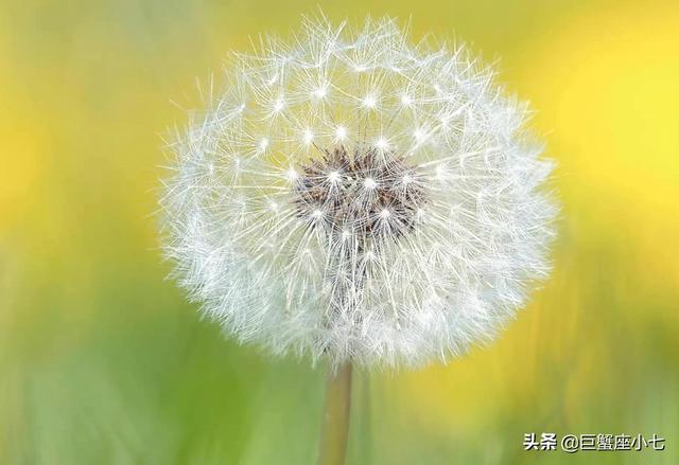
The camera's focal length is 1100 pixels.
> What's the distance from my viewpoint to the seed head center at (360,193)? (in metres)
0.125 m
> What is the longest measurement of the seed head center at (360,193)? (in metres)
0.015 m
